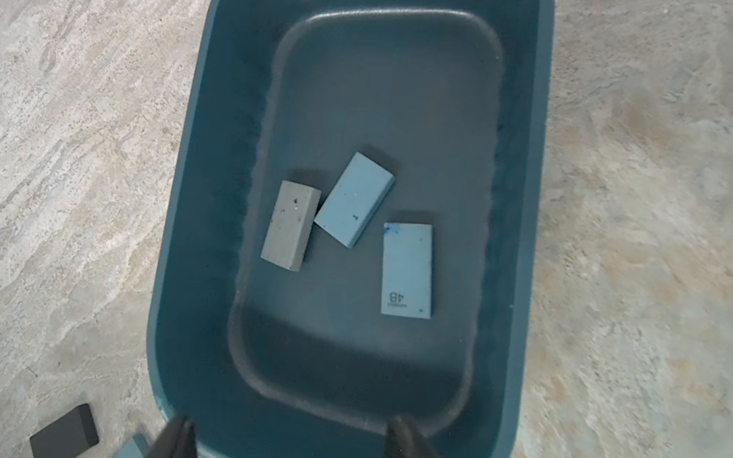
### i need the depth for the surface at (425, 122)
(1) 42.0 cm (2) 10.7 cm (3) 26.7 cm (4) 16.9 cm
3

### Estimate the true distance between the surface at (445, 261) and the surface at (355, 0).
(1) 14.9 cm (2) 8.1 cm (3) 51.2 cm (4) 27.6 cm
1

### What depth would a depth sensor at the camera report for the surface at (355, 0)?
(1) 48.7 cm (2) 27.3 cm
2

